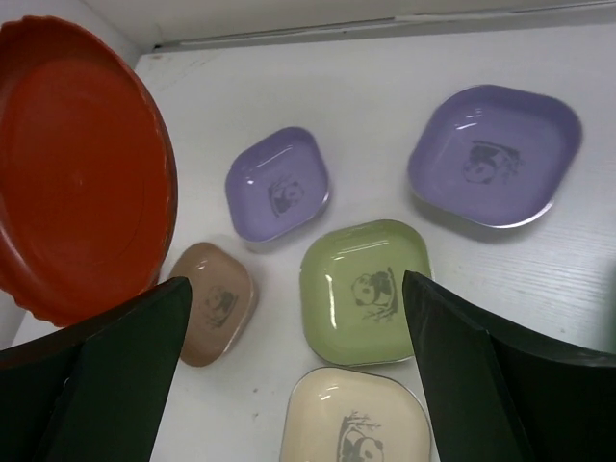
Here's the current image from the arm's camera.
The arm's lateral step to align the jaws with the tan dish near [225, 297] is 10.5 centimetres left.
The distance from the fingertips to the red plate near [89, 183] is 15.5 centimetres.
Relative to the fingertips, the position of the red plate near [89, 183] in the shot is higher.
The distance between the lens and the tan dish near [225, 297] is 50.3 centimetres.
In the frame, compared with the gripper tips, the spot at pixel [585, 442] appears lower.
